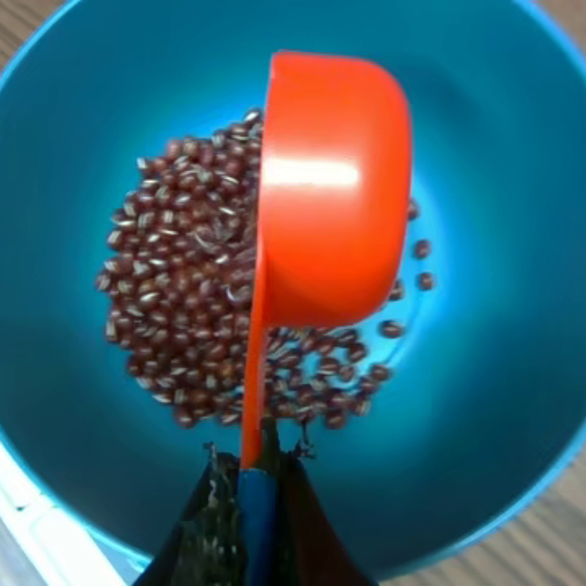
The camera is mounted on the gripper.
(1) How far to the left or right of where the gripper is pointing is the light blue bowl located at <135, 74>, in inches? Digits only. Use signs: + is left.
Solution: 1.7
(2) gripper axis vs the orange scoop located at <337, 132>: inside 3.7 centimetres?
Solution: No.
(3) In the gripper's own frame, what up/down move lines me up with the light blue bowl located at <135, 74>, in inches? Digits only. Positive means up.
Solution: 2.5
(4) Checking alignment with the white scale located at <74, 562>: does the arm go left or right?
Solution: left
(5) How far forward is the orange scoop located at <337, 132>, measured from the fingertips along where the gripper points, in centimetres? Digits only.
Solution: 3.0
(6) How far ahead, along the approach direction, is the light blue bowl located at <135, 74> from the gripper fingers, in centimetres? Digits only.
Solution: 11.0
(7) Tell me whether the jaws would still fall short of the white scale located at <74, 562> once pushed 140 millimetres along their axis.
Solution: No.
